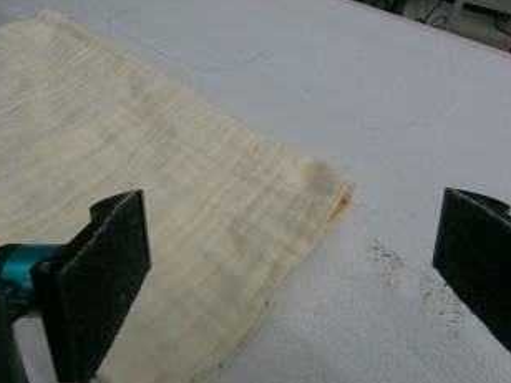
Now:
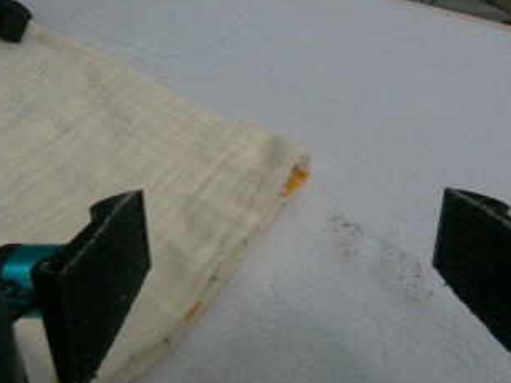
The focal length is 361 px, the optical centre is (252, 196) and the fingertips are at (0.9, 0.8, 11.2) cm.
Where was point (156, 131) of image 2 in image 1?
[201, 148]
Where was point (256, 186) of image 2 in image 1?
[305, 213]
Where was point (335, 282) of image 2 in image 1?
[379, 313]
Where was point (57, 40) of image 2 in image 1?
[97, 44]
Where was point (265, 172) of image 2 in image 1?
[314, 200]
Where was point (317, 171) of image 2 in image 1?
[357, 199]
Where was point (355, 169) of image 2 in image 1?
[393, 199]
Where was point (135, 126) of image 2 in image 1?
[179, 141]
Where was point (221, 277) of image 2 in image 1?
[270, 302]
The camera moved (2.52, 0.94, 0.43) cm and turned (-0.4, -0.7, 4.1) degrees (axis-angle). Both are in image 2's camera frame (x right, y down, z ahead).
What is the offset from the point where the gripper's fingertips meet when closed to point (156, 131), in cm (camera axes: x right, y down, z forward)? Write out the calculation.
In image 1: (201, 148)
Lens distortion: small
With the camera's turn undone = (201, 148) rotated by (0.4, 0.7, -4.1) degrees = (202, 149)
Disparity in x = 202 − 156 = 46 px
Pixels from centre = 202 − 252 = -50 px
Depth = (focal length × move right − pixels from centre × move ahead) / disparity = (361 × 2.52 − (-50) × 0.43) / 46 = (909.72 − (-21.5)) / 46 = 931.22 / 46 = 20.2 cm
Right of the camera = (x − centre x) × depth / focal length = (156 − 252) × 20.2 / 361 = -5.4 cm
Down from the camera = (y − centre y) × depth / focal length = (131 − 196) × 20.2 / 361 = -3.6 cm
From the fingertips = (right, down, depth) − fingertips = (-5.4, -3.6, 20.2) − (0.9, 0.8, 11.2) = (-6.3, -4.4, 9.0) cm
Is that point where the fingertips would close? no
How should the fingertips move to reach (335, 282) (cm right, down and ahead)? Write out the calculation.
In image 1: (379, 313)
Lens distortion: small
With the camera's turn undone = (379, 313) rotated by (0.4, 0.7, -4.1) degrees = (392, 301)
Disparity in x = 392 − 335 = 57 px
Pixels from centre = 392 − 252 = 140 px
Depth = (focal length × move right − pixels from centre × move ahead) / disparity = (361 × 2.52 − 140 × 0.43) / 57 = (909.72 − 60.2) / 57 = 849.52 / 57 = 14.9 cm
Right of the camera = (x − centre x) × depth / focal length = (335 − 252) × 14.9 / 361 = 3.4 cm
Down from the camera = (y − centre y) × depth / focal length = (282 − 196) × 14.9 / 361 = 3.5 cm
From the fingertips = (right, down, depth) − fingertips = (3.4, 3.5, 14.9) − (0.9, 0.8, 11.2) = (2.5, 2.7, 3.7) cm
Is that point where the fingertips would close? no
